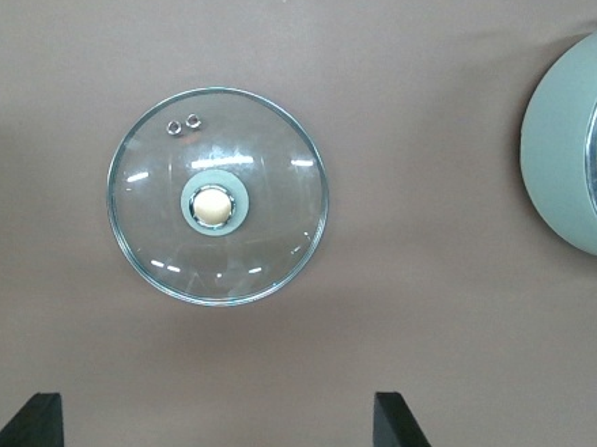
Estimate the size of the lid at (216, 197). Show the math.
True size ≈ 23.7 cm
Opposite edges: (109, 197), (327, 197)
Size in the image = 327 - 109 = 218 px
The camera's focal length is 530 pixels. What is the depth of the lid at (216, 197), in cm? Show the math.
Distance from the camera = focal length * true size / size in the image = 530 * 23.7 / 218 = 57.6 cm
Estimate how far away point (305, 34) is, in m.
0.55
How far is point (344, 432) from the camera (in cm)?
61.7
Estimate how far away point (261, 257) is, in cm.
58.5
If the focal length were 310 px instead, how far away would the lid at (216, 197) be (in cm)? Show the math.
Distance from the camera = focal length * true size / size in the image = 310 * 23.7 / 218 = 33.7 cm
